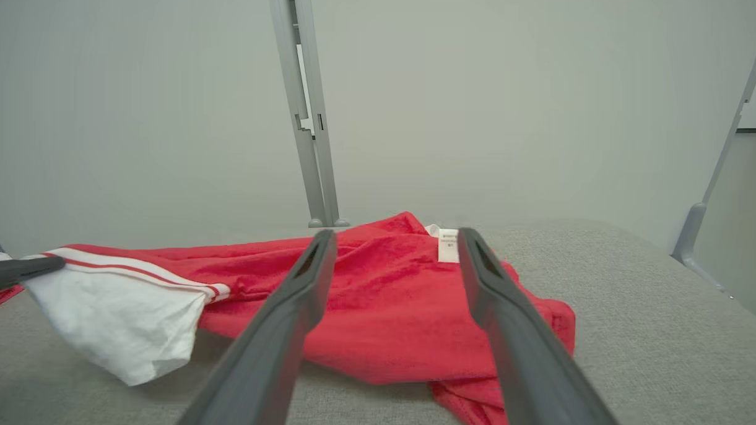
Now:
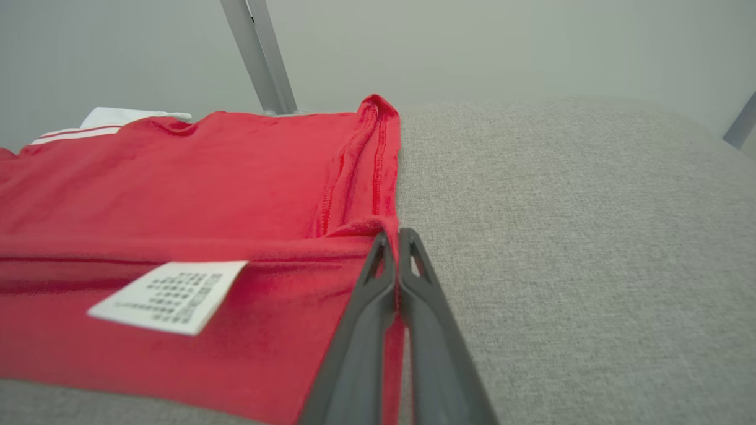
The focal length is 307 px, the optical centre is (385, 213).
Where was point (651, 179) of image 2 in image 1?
[607, 272]
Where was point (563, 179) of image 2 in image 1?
[554, 272]
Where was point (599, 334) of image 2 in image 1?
[586, 352]
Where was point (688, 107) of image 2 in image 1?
[643, 221]
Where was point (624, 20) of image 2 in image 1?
[582, 162]
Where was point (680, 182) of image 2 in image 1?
[625, 274]
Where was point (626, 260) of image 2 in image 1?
[596, 316]
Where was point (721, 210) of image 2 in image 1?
[650, 289]
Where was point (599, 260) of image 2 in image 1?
[581, 316]
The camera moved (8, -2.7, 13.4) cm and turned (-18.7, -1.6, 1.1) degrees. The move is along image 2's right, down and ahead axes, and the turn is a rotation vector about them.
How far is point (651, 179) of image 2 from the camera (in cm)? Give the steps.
Match in image 1: (607, 272)
Lens distortion: small
Corrected for the turn = (607, 272) rotated by (18.7, 1.6, -1.1) degrees = (619, 167)
Parallax in x = 619 - 651 = -32 px
Pixels from centre = 619 - 385 = 234 px
Depth = (focal length · move right - pixels from centre · move ahead) / parallax = (307 · 8 - 234 · 13.4) / (-32) = (2456 - 3135.6) / (-32) = -679.6 / (-32) = 21.2 cm
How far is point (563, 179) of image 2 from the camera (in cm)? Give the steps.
Match in image 1: (554, 272)
Lens distortion: small
Corrected for the turn = (554, 272) rotated by (18.7, 1.6, -1.1) degrees = (564, 168)
Parallax in y = 168 - 179 = -11 px
Pixels from centre = 168 - 213 = -45 px
Depth = (focal length · move down - pixels from centre · move ahead) / parallax = (307 · (-2.7) - (-45) · 13.4) / (-11) = (-828.9 - (-603)) / (-11) = -225.9 / (-11) = 20.5 cm
